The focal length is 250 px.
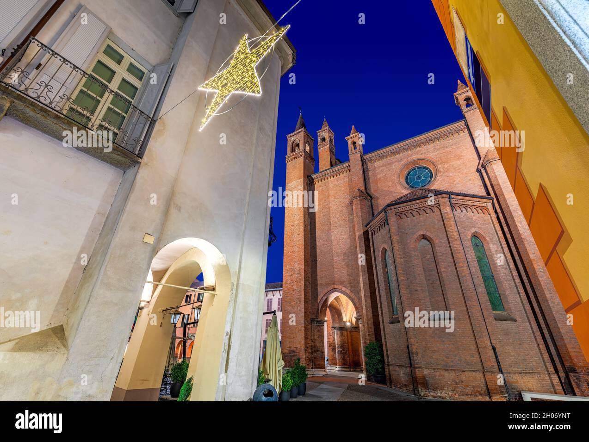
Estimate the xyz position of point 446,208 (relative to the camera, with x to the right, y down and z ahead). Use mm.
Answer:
(7653, -631, 12462)

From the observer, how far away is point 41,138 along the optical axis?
4147 mm

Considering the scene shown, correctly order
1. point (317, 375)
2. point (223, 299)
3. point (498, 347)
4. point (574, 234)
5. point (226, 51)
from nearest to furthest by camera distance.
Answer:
point (574, 234) → point (223, 299) → point (226, 51) → point (498, 347) → point (317, 375)

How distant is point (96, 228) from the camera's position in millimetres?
4540

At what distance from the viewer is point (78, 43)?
4949 millimetres

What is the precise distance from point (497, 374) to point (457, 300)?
2.77 m

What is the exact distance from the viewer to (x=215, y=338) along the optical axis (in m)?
5.54

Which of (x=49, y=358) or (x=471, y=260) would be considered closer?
(x=49, y=358)

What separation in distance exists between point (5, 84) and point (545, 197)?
683 cm

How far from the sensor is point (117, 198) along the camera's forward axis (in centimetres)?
474

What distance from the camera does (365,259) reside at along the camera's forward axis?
16.2 meters

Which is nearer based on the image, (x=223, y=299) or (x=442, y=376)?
(x=223, y=299)

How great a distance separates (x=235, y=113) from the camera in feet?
25.5

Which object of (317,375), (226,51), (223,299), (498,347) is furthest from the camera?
(317,375)

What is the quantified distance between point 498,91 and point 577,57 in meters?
1.76

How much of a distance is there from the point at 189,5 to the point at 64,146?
585 centimetres

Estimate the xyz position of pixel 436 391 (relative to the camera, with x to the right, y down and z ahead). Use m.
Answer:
(5.66, 6.80, 9.87)

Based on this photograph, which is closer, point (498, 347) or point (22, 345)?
point (22, 345)

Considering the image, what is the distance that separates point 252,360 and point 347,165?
17.7 metres

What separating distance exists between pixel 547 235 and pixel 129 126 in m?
7.30

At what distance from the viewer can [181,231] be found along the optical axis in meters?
5.26

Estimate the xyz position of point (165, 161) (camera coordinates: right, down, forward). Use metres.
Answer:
(-2.74, -1.27, 5.22)

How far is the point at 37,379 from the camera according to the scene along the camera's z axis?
10.8 ft
